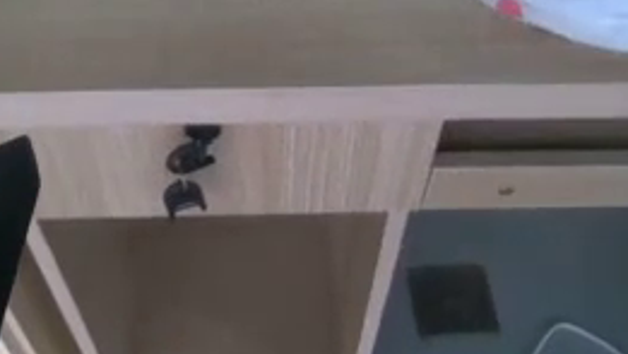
**Using depth, how far is the spot at (350, 133) from the spot at (18, 46)? A rough figure will do. Spell it out.**
twenty centimetres

**Using depth, how far is the spot at (561, 169) from the spot at (578, 222)? A rough figure will do. Spell it out.**
seventy-one centimetres

**Using depth, how far is the spot at (345, 307) from the spot at (573, 249)? A rough figure will do. Spell it out.**
forty-six centimetres

**Of the spot at (561, 169) and the spot at (345, 307), which sits deeper in the scene?**
the spot at (345, 307)

**What's the depth to the spot at (229, 59)? A rough figure will do. Spell it out.**
forty-four centimetres

**The spot at (578, 222) or the spot at (350, 133), which one's closer?**
the spot at (350, 133)

